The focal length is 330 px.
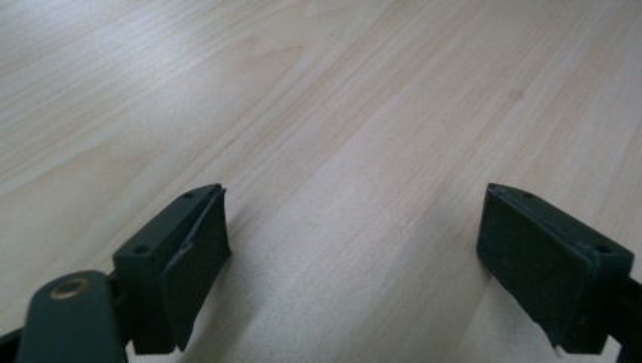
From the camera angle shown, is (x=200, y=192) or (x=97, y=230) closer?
(x=200, y=192)

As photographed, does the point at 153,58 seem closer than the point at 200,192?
No

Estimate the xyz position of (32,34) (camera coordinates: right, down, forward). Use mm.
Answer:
(-137, -70, 155)

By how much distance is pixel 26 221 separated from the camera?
110mm

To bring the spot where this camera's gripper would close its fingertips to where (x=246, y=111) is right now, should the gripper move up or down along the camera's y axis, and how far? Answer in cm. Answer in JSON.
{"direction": "up", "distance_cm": 3.6}

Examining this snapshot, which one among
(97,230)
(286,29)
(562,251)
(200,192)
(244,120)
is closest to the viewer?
(562,251)

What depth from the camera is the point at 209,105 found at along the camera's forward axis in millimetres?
134

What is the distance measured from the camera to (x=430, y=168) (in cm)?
12.0

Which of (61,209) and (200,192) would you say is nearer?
(200,192)

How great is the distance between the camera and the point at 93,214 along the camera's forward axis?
0.366 ft

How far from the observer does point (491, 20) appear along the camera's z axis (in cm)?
16.0

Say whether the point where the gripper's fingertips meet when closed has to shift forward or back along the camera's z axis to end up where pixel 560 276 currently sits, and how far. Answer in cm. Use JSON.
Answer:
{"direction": "back", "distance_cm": 5.2}

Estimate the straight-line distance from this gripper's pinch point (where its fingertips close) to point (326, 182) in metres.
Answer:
0.011

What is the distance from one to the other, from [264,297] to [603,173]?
5.01 inches

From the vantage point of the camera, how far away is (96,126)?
0.424 feet

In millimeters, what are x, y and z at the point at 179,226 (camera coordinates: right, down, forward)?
(-31, 10, 72)

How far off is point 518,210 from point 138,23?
0.587 feet

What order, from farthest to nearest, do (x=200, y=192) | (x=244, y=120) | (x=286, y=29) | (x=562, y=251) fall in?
(x=286, y=29)
(x=244, y=120)
(x=200, y=192)
(x=562, y=251)

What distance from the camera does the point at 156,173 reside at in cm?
11.9

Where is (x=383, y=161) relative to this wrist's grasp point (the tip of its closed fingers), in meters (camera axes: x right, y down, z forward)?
(0.013, -0.015, 0.008)

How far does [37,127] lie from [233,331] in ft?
0.374

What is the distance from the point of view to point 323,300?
0.098m

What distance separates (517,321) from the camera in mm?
95

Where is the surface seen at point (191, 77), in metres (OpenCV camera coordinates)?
(-0.056, -0.045, 0.141)

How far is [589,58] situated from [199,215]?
177 mm

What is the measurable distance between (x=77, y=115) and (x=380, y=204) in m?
0.125

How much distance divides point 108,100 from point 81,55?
34 mm
